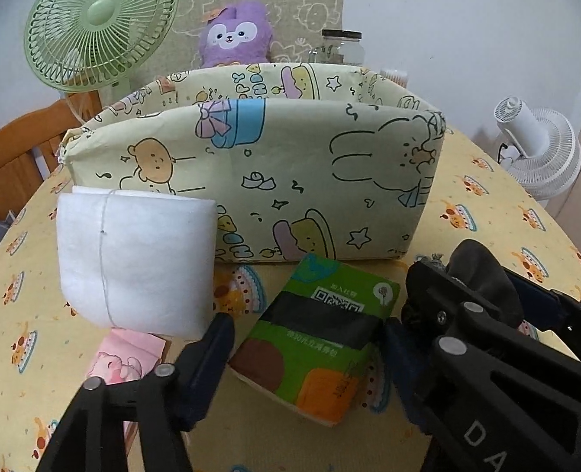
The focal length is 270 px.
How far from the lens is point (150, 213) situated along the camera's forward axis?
100mm

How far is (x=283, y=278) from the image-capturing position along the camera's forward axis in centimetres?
15.8

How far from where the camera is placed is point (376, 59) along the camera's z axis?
48.7cm

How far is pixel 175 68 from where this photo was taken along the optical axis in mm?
457

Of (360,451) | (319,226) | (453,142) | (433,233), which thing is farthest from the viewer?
(453,142)

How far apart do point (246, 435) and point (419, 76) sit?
722 millimetres

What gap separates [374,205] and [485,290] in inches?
2.78

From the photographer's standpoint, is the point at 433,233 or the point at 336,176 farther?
the point at 433,233

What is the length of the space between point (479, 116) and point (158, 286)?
33.91 inches

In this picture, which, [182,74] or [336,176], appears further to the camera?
[182,74]

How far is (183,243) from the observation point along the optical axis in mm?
102

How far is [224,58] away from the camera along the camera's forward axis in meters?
0.380

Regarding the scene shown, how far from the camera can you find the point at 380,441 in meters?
0.088

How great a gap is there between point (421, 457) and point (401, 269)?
0.376ft

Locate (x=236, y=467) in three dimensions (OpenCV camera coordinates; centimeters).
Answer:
(-2.6, 9.9, 8.1)

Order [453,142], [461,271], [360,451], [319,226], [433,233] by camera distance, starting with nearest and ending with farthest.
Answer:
[360,451]
[461,271]
[319,226]
[433,233]
[453,142]

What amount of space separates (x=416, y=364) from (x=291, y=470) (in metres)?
0.073

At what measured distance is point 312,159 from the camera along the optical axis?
11.3 centimetres

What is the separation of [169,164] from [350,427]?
0.145 meters

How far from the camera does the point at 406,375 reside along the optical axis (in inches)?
2.66

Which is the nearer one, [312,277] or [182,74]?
[312,277]

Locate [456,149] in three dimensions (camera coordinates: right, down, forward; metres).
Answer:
(0.233, -0.126, 0.310)

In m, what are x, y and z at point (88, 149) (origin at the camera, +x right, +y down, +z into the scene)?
(-0.096, -0.042, 0.095)
